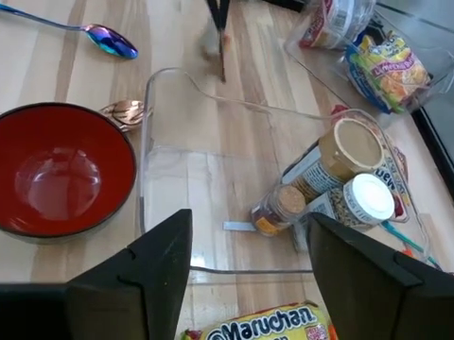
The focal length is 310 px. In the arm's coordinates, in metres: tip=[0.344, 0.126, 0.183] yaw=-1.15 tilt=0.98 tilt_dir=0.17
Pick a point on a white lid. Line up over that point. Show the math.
White lid: pixel (368, 196)
Spot straight below the gripper: (157, 309)
Gap right in the picture ~ 0.155 m
Gap up in the picture ~ 0.082 m
Picture right, in the arm's axes = (cos(yaw), sin(yaw)) = (cos(-1.15), sin(-1.15)) = (0.408, -0.913)
Picture up, in the arm's axes = (-sin(yaw), cos(yaw)) = (0.913, 0.408)
Move = gap right * picture right + gap up * picture up = 0.155 * (0.408, -0.913) + 0.082 * (0.913, 0.408) = (0.138, -0.108) m
Target = tip + move = (0.344, 0.126) + (0.138, -0.108) = (0.482, 0.018) m
Distance to move = sqrt(0.138**2 + (-0.108)**2) = 0.175 m
Lined up to begin with (within 0.02 m)? 0.175 >= 0.02, so no
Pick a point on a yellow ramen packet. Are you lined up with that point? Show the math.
Yellow ramen packet: pixel (294, 321)
Spot straight below the gripper: (157, 309)
Gap right in the picture ~ 0.111 m
Gap up in the picture ~ -0.010 m
Picture right, in the arm's axes = (cos(yaw), sin(yaw)) = (cos(-1.15), sin(-1.15)) = (0.408, -0.913)
Picture up, in the arm's axes = (-sin(yaw), cos(yaw)) = (0.913, 0.408)
Move = gap right * picture right + gap up * picture up = 0.111 * (0.408, -0.913) + (-0.010) * (0.913, 0.408) = (0.036, -0.105) m
Target = tip + move = (0.344, 0.126) + (0.036, -0.105) = (0.380, 0.021) m
Distance to move = sqrt(0.036**2 + (-0.105)**2) = 0.111 m
Lined up (within 0.02 m)? 0.111 >= 0.02, so no
